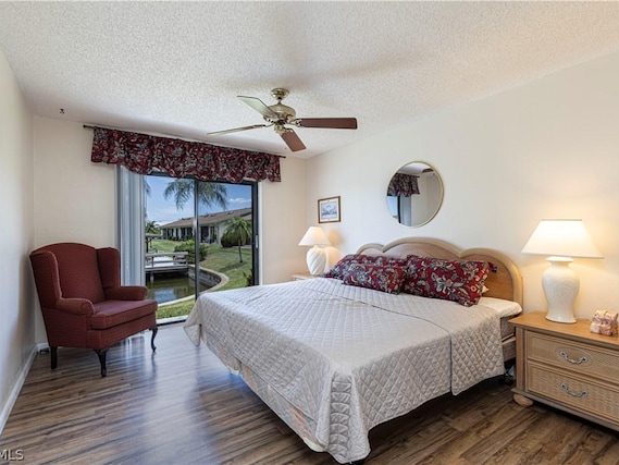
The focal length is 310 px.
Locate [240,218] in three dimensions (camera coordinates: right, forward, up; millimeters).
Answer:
(-1085, 4748, 222)

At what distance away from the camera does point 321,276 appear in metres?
4.24

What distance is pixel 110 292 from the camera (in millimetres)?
3240

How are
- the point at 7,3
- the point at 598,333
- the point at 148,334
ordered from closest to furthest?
the point at 7,3, the point at 598,333, the point at 148,334

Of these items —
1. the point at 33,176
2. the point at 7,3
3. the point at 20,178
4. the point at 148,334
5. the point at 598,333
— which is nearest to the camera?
the point at 7,3

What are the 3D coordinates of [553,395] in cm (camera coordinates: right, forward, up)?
(161, 212, -108)

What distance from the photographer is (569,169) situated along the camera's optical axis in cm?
245

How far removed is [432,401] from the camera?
2.22 meters

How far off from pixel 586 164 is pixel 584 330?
47.2 inches

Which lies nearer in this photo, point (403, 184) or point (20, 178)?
point (20, 178)

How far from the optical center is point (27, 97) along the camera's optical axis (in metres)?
2.63

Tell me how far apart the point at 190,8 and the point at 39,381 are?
9.93ft

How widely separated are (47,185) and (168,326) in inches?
83.2

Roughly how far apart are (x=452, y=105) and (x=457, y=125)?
21 cm

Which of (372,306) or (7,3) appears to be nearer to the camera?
(7,3)

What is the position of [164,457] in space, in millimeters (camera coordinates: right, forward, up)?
(-804, 1655, -1247)

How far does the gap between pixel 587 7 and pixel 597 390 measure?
2.22m

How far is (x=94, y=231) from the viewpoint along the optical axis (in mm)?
3401

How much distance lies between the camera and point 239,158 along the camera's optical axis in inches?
170

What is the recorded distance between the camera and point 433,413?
2.13 metres

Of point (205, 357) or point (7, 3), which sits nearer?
point (7, 3)

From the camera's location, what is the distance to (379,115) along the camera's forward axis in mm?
3305

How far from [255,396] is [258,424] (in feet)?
1.09
